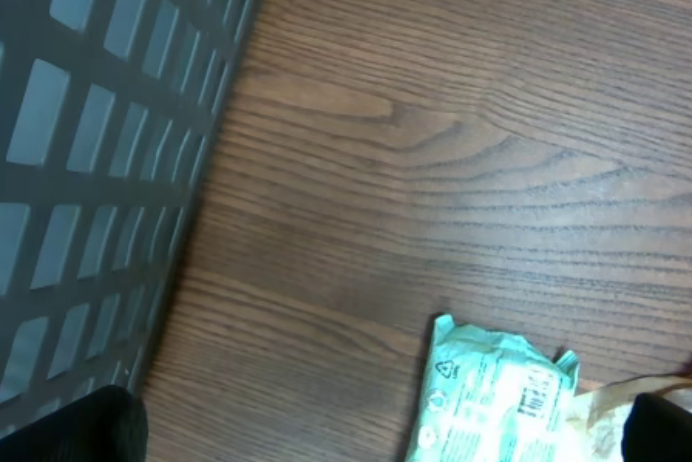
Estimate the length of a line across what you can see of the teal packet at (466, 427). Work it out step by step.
True span ≈ 7.1 cm
Edge pixels: (419, 415), (553, 449)
Apparent span = √((553 - 419)² + (449 - 415)²) = 138 px
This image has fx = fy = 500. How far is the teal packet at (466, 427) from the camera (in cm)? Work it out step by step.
Depth = focal length × true span / apparent span = 500 × 7.1 / 138 = 25.7 cm
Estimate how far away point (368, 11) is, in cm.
28.1
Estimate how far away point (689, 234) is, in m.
0.271
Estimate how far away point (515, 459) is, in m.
0.257
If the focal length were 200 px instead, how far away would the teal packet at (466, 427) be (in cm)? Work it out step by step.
Depth = focal length × true span / apparent span = 200 × 7.1 / 138 = 10.3 cm
